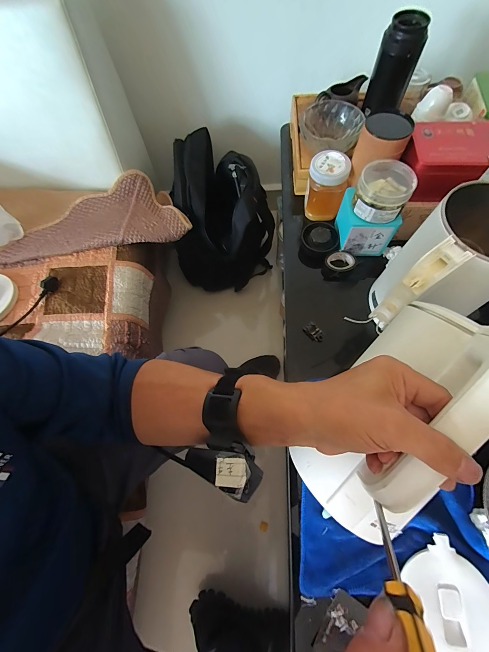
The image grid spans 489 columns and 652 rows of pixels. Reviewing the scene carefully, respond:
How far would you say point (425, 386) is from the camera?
216mm

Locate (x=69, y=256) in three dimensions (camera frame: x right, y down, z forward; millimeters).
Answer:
(-409, -162, 659)

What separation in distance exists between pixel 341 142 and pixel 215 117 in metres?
0.749

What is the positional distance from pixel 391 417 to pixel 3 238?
80.2 centimetres

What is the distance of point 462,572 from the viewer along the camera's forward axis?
13.32 inches

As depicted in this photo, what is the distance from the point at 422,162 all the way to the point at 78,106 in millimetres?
658

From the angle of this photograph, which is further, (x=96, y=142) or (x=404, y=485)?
(x=96, y=142)

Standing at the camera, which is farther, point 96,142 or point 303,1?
point 303,1

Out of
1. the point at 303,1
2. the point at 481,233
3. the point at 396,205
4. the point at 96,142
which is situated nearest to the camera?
the point at 481,233

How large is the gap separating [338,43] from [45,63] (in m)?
0.805

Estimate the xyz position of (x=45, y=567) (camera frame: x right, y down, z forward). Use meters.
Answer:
(-0.211, 0.256, 0.299)

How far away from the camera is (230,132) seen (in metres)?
0.821

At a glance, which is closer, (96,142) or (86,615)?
(86,615)

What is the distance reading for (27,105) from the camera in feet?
1.874

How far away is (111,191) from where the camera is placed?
687mm

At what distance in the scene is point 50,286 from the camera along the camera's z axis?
0.619 meters

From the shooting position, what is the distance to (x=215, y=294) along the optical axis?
3.303 feet

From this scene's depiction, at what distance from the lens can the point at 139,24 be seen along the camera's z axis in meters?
0.647

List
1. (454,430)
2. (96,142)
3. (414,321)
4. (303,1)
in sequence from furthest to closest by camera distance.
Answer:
(303,1) → (96,142) → (414,321) → (454,430)

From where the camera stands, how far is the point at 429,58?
75.5 cm

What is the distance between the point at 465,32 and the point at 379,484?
1.069 metres

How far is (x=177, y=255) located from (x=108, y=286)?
345 millimetres

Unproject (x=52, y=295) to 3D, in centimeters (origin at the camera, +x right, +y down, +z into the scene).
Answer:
(-41.9, -6.6, 61.7)
